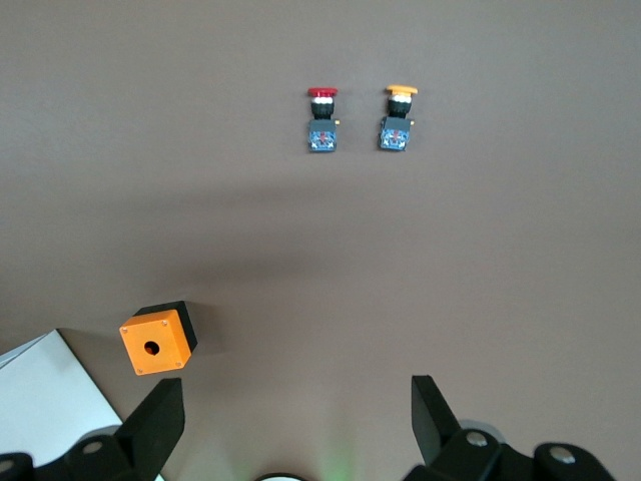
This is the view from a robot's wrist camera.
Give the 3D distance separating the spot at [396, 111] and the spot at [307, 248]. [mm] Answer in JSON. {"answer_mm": 220}
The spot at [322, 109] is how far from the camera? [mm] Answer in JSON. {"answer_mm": 484}
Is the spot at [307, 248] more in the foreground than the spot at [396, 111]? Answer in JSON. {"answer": false}
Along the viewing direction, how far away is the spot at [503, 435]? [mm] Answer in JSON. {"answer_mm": 650}
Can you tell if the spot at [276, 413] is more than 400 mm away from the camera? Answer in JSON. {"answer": true}
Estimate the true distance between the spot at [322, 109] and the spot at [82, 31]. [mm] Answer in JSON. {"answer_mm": 320}
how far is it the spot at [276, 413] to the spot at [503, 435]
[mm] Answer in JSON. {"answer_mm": 384}
